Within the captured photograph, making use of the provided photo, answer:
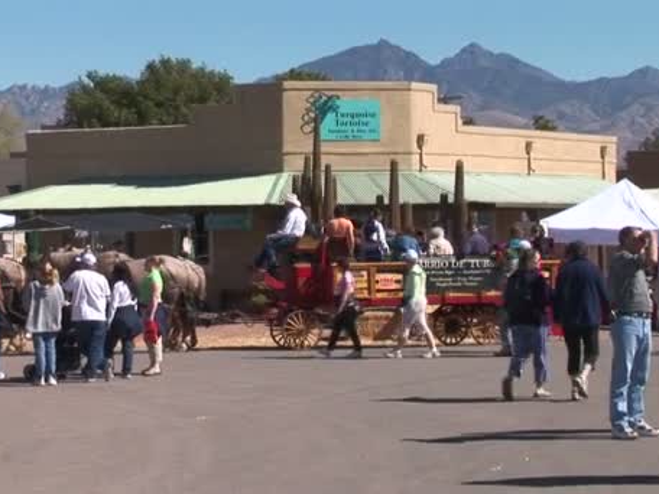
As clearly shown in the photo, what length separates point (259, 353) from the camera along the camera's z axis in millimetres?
26425

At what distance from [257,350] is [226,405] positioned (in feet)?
31.4

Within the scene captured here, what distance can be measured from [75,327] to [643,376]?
30.9ft

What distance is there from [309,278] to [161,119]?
48287 millimetres

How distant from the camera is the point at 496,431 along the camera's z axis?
584 inches

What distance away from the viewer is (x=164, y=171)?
42262 mm

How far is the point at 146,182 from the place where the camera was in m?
41.6

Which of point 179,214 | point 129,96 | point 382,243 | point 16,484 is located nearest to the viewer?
point 16,484

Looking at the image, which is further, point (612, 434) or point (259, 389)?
point (259, 389)

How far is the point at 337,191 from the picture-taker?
126ft

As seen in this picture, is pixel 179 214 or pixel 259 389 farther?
pixel 179 214

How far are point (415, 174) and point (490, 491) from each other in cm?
2953

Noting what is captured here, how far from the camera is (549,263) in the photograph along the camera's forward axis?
87.7 ft

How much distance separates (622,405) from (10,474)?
206 inches

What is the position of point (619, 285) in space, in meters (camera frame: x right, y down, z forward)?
(2.60, 0.34, 14.20)

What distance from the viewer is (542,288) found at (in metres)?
17.8

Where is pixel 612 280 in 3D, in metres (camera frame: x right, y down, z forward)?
(2.56, 0.31, 14.31)

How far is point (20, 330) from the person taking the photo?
26.5 meters

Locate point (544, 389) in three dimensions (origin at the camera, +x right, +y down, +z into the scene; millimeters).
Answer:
(2478, 1644, 18275)

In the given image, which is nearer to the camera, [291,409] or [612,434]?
[612,434]

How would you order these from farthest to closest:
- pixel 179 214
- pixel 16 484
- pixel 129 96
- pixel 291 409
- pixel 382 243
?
pixel 129 96 > pixel 179 214 > pixel 382 243 > pixel 291 409 > pixel 16 484

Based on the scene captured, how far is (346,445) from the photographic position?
1401cm

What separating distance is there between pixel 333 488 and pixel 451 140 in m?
31.2
